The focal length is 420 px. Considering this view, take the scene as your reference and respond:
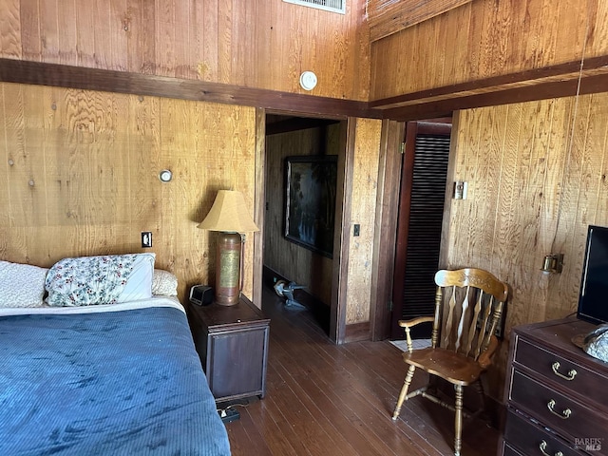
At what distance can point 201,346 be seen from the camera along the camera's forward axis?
9.19ft

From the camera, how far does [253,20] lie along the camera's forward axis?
322 centimetres

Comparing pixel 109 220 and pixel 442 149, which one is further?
pixel 442 149

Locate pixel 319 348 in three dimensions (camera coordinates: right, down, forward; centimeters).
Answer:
(14, 111, 385)

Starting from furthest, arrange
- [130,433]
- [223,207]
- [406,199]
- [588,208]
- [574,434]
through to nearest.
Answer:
1. [406,199]
2. [223,207]
3. [588,208]
4. [574,434]
5. [130,433]

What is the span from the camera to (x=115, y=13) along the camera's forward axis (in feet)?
9.30

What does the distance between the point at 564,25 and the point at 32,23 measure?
3146 mm

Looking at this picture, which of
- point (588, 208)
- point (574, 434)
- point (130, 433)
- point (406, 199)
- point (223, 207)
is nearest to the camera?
point (130, 433)

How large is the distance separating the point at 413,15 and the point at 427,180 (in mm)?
1442

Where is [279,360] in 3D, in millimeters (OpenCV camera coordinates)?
(-206, 1128, 3559)

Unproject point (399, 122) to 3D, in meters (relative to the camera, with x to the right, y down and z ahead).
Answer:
(0.86, -0.95, 3.77)

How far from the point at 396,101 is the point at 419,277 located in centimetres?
167

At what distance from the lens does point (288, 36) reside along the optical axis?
3346mm

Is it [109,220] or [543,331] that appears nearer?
[543,331]

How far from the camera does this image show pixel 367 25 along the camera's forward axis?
3.63m

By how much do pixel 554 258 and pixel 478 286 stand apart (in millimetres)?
528

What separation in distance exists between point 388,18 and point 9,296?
10.9 ft

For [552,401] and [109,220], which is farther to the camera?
[109,220]

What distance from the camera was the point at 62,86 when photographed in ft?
9.05

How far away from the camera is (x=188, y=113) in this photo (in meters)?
3.11

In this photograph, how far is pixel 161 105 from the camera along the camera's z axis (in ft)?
9.94

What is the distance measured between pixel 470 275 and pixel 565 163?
0.91m

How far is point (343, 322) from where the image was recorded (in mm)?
3939
